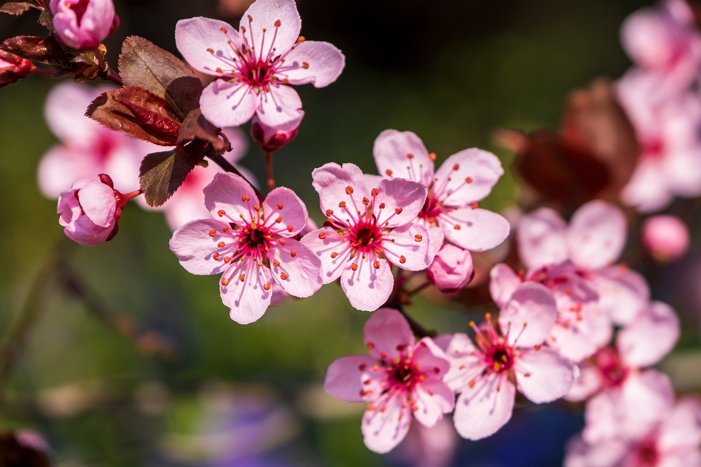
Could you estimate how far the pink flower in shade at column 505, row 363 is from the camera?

That's 14.6 cm.

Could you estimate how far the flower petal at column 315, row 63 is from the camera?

That's 13.8 cm.

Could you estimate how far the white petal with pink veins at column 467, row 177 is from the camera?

That's 14.9 cm.

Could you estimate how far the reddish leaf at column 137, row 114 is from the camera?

That's 13.0 cm.

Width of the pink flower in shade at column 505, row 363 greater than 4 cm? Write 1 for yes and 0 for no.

0

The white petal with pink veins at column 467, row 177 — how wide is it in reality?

Just about 0.8 cm.

